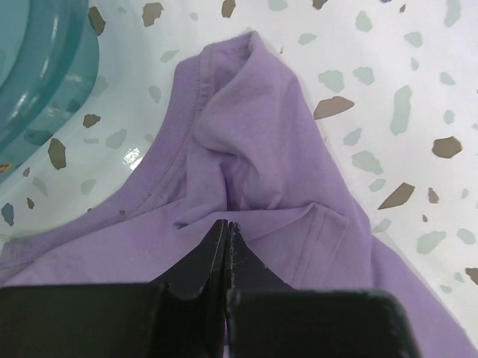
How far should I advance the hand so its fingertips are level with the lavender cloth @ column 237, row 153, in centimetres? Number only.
4.4
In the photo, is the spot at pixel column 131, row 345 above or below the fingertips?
below
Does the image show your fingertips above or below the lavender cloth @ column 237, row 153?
below
